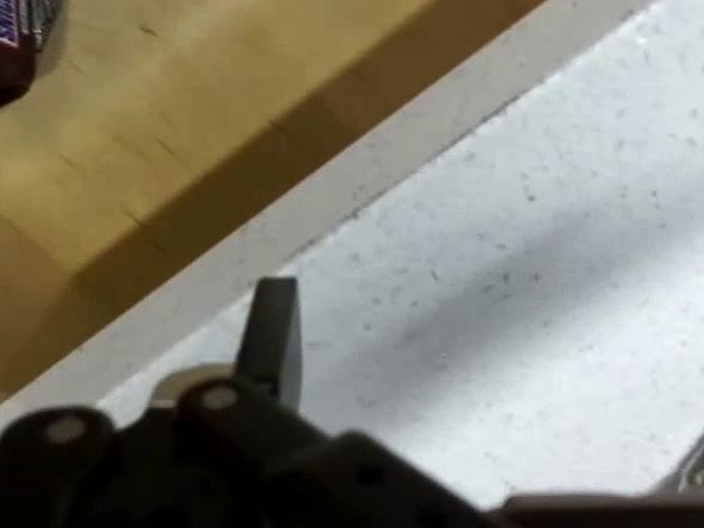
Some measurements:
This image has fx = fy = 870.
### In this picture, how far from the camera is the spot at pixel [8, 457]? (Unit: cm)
10.5 cm

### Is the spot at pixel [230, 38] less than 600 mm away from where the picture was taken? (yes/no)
yes

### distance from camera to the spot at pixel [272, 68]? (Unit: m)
0.349 m

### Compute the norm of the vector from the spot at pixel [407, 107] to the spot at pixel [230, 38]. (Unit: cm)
12.9 cm

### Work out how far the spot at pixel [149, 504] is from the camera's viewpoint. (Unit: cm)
11.6 cm

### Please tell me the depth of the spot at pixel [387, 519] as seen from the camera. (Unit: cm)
8.8 cm

